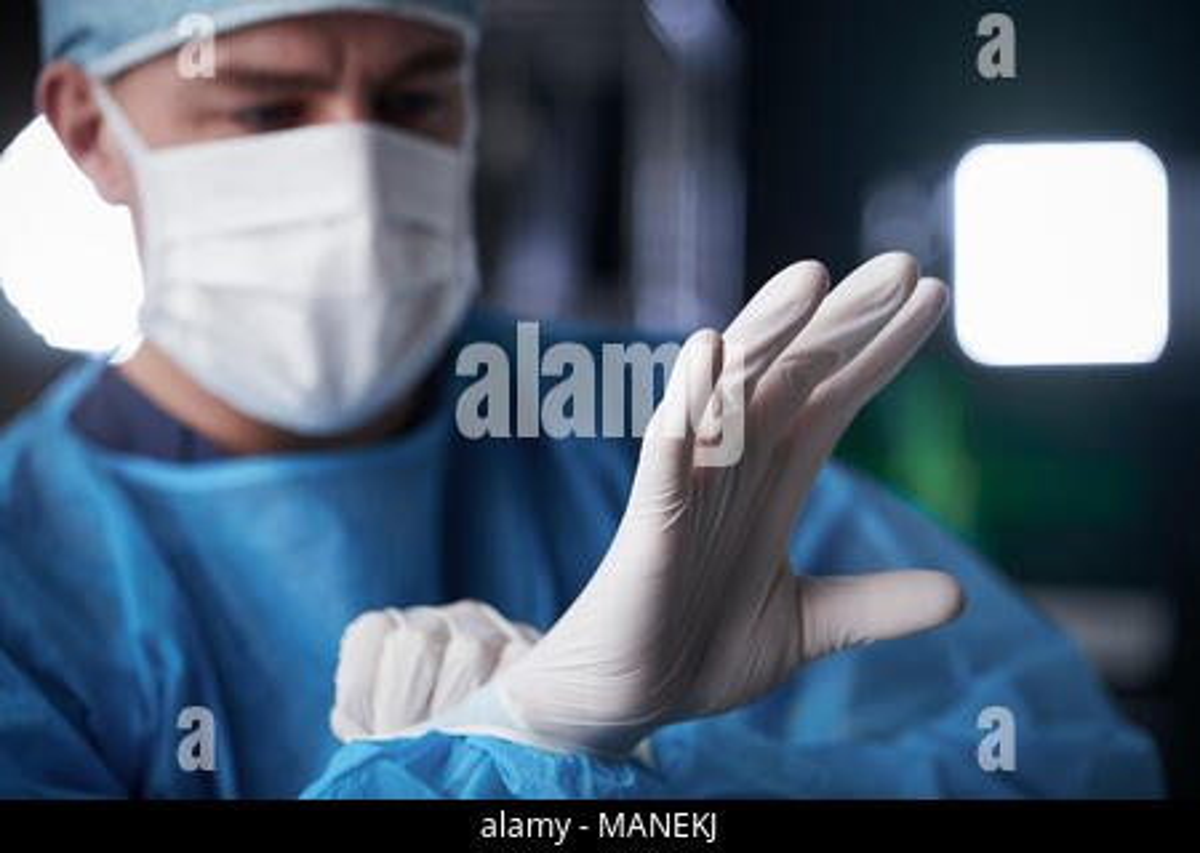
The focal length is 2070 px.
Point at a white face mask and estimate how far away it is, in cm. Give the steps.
Pixel: (305, 265)
Edges: (142, 238), (473, 294)
Size in the image = √((473 - 142)² + (294 - 238)²) = 336 px
True size ≈ 13.4 cm
Depth = focal length × true size / size in the image = 2070 × 13.4 / 336 = 82.6 cm
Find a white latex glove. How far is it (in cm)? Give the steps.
Pixel: (729, 526)
Edges: (580, 750), (910, 259)
Size in the image = √((910 - 580)² + (750 - 259)²) = 592 px
True size ≈ 21.1 cm
Depth = focal length × true size / size in the image = 2070 × 21.1 / 592 = 73.8 cm
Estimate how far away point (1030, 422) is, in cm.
95.0
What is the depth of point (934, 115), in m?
0.86
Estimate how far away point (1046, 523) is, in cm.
97.9
